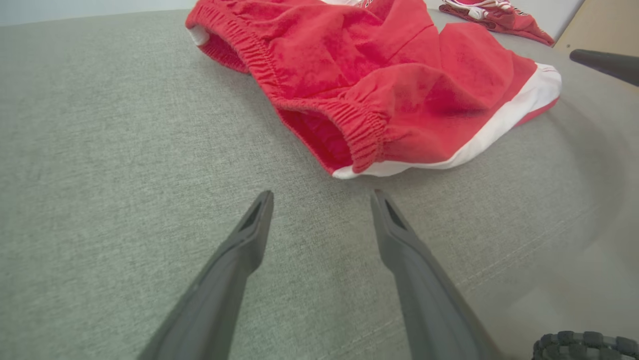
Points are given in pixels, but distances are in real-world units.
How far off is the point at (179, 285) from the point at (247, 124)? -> 11.4cm.
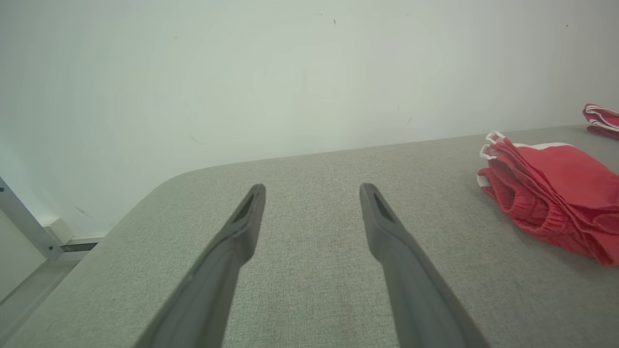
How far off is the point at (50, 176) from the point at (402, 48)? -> 110.2cm.
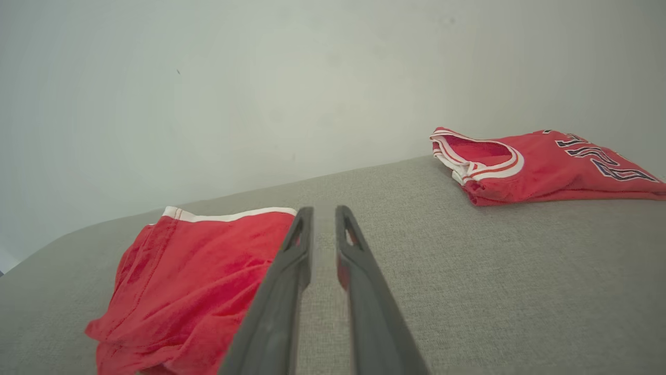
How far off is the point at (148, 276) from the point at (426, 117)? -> 57.1cm.
